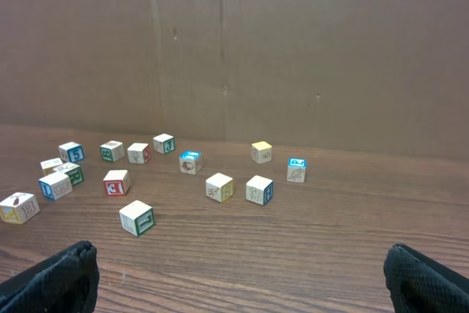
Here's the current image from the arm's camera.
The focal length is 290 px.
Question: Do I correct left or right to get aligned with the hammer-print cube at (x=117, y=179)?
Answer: Should be left.

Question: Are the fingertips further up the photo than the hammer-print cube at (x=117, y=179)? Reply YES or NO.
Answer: NO.

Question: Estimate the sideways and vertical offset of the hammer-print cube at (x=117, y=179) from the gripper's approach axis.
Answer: The in-plane displacement from the gripper axis to the hammer-print cube at (x=117, y=179) amounts to 0.203 m to the left and 0.151 m down.

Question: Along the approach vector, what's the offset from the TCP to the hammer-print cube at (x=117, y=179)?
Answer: About 0.312 m along the axis.

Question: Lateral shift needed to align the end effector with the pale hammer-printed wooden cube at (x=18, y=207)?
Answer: Roughly 0.309 m to the left for the pale hammer-printed wooden cube at (x=18, y=207).

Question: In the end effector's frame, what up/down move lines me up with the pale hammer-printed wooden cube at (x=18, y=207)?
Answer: The TCP, moving up or down in the gripper frame to center on the pale hammer-printed wooden cube at (x=18, y=207), needs to go 0.155 m down.

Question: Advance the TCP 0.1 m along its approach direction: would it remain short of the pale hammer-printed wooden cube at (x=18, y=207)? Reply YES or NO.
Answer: YES

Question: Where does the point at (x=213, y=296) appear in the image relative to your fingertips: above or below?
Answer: In the image, the point at (x=213, y=296) is below the fingertips.

